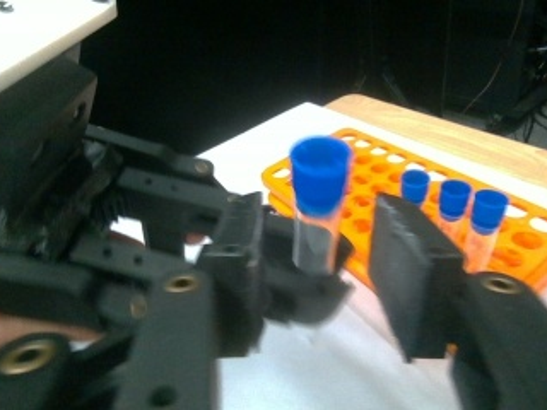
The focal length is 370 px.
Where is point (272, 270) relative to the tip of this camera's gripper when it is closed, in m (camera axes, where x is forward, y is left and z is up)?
(0.011, 0.011, -0.015)

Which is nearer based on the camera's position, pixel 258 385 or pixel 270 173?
pixel 258 385

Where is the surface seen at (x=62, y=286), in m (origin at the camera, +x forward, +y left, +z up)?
(0.104, 0.059, -0.023)

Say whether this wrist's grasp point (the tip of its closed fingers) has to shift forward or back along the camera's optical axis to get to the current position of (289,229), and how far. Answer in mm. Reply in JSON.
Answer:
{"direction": "forward", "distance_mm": 25}

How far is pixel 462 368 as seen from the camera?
0.064m

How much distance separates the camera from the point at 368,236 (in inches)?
10.95

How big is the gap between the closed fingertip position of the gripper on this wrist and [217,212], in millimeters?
47

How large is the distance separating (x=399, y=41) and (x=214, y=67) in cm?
78.3

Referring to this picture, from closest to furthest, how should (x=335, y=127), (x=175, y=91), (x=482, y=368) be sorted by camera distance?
(x=482, y=368), (x=335, y=127), (x=175, y=91)

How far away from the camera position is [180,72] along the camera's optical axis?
103.5 centimetres

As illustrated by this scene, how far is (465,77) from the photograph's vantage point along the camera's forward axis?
55.29 inches

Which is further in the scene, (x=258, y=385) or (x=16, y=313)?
(x=258, y=385)

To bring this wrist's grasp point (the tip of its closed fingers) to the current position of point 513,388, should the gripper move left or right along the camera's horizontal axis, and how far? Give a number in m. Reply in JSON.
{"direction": "right", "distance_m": 0.019}

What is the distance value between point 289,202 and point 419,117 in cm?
30.7

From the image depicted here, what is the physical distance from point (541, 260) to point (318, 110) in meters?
0.404

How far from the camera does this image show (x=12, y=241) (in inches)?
4.36

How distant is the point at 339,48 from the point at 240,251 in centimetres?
157.1

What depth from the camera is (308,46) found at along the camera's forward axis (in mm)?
1395

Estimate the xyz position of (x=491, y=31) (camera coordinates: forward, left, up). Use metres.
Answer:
(1.269, -0.761, 0.606)

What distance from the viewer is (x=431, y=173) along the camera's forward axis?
1.063ft

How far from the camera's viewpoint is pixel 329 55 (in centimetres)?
146.9

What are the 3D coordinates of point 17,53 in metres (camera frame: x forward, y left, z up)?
(0.099, 0.067, 0.040)

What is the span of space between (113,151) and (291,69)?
4.324 ft

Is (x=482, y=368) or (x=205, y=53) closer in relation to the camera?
(x=482, y=368)

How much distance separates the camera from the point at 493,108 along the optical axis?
4.755 ft

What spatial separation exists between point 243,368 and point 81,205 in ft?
0.615

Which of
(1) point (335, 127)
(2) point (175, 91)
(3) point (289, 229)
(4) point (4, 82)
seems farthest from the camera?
(2) point (175, 91)
